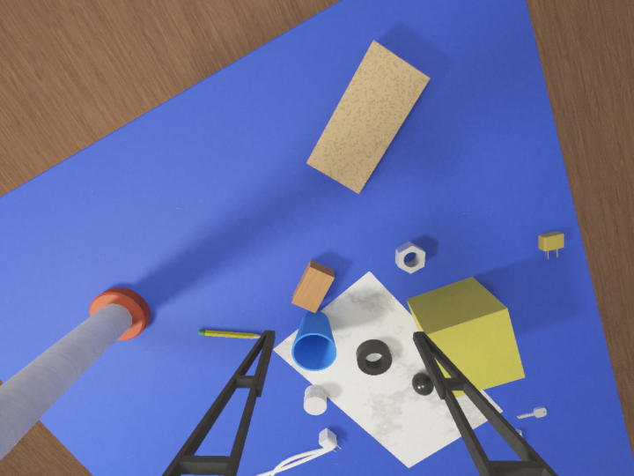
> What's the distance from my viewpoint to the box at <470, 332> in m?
0.392
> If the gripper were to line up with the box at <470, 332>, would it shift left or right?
right
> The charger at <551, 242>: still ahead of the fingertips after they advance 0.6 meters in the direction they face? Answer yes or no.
No
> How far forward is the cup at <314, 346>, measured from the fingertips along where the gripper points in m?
0.285
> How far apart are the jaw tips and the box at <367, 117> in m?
0.310
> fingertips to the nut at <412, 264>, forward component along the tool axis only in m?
0.307
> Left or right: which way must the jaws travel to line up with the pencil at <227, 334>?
left
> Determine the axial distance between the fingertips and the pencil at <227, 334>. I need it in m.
0.308
